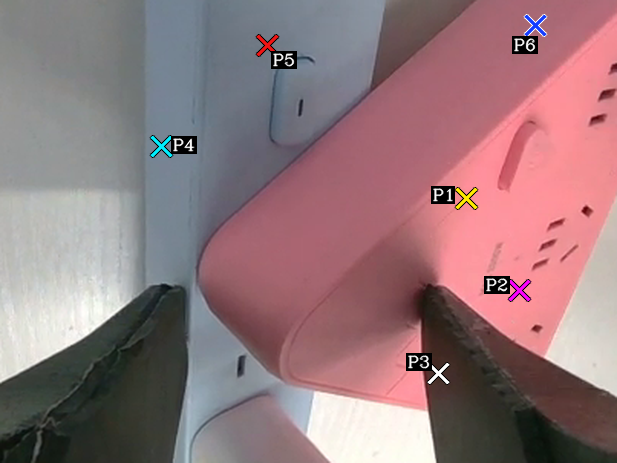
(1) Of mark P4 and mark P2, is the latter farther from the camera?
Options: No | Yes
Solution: Yes
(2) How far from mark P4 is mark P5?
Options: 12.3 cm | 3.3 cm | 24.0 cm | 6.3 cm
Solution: 3.3 cm
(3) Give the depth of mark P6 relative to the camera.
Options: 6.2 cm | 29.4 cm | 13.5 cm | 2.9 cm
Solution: 13.5 cm
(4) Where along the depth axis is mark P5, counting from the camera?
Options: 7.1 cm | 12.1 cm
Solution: 12.1 cm
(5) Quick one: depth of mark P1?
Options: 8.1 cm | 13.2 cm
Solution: 13.2 cm
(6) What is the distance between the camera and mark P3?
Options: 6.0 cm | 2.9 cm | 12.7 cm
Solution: 12.7 cm
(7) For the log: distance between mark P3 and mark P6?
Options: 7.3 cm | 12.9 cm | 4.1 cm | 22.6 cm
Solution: 7.3 cm
